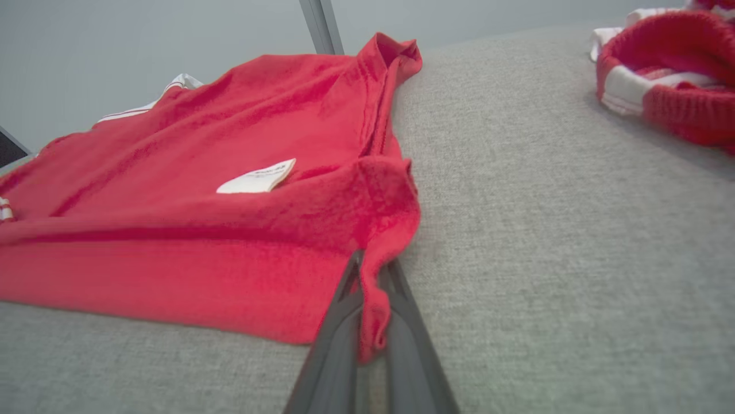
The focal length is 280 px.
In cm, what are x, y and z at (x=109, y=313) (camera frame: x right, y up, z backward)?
(-10.9, -3.5, -11.9)

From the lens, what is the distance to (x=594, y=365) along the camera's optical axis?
73mm

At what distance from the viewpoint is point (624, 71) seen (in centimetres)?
11.8

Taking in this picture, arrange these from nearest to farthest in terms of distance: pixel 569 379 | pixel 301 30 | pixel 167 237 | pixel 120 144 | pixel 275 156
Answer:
pixel 569 379
pixel 167 237
pixel 275 156
pixel 120 144
pixel 301 30

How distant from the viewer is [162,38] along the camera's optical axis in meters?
0.581

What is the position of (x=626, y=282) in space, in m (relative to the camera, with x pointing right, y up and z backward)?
(0.080, -0.016, -0.084)

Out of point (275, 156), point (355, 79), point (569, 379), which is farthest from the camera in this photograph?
point (355, 79)

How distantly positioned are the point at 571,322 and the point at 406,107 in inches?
5.90

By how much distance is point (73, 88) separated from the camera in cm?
68.1

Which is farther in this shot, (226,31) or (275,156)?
(226,31)

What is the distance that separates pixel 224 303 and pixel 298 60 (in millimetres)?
214

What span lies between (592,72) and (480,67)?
0.070 meters

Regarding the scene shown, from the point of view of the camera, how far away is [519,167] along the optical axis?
12.2 centimetres

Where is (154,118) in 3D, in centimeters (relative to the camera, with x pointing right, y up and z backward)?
(-17.5, 9.3, -23.3)

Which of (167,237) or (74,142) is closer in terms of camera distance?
(167,237)

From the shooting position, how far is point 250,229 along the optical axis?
116mm

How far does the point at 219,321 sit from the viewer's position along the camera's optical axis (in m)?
0.103

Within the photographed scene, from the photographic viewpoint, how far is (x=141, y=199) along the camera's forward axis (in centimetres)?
16.4

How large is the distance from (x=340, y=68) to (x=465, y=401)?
0.717 ft

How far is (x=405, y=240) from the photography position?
3.77 inches

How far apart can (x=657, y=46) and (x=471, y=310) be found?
161 mm

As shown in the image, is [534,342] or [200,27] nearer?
[534,342]

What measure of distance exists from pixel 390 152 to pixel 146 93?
81.8 centimetres
